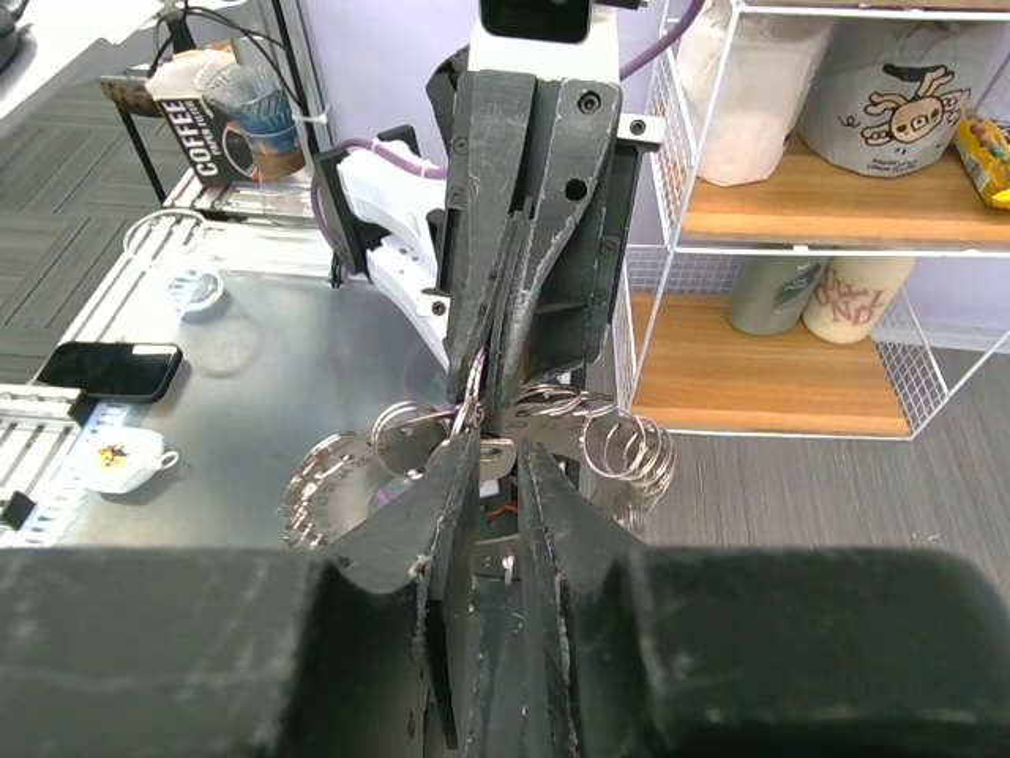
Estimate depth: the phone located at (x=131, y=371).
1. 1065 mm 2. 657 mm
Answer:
2
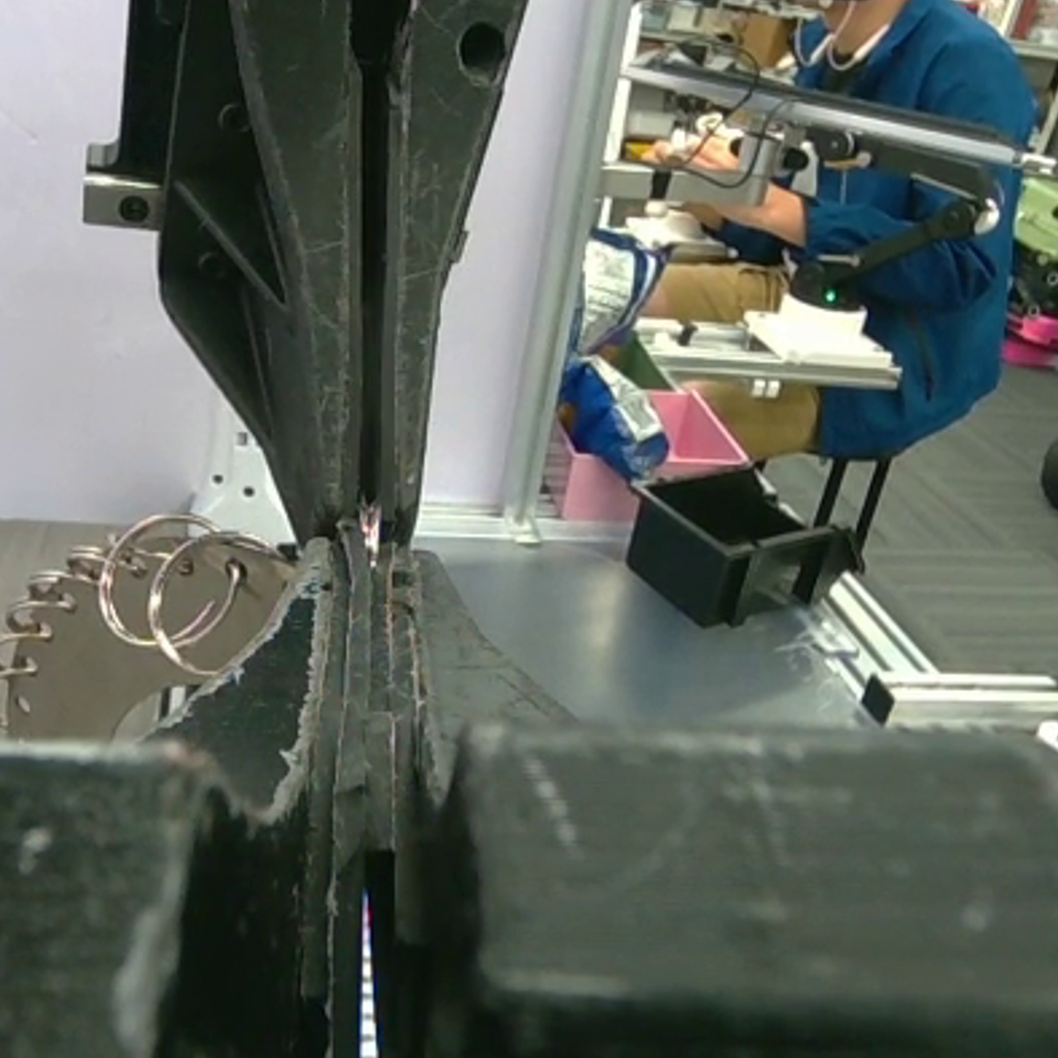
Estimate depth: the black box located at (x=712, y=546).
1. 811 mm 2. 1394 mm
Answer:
1
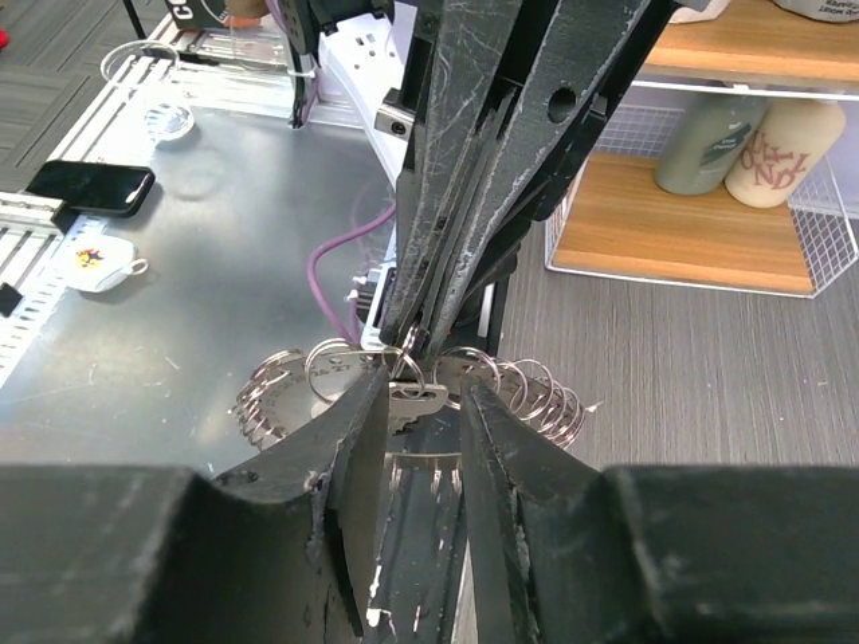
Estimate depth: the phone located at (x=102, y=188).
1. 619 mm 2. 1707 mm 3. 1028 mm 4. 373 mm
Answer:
1
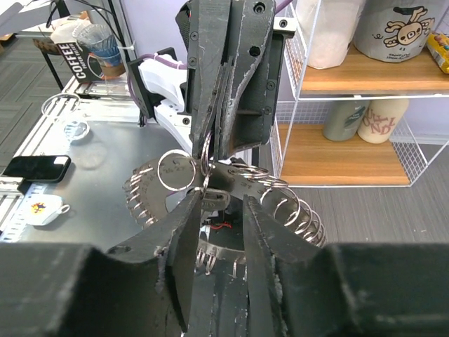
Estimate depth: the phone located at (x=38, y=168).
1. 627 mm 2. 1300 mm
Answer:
1
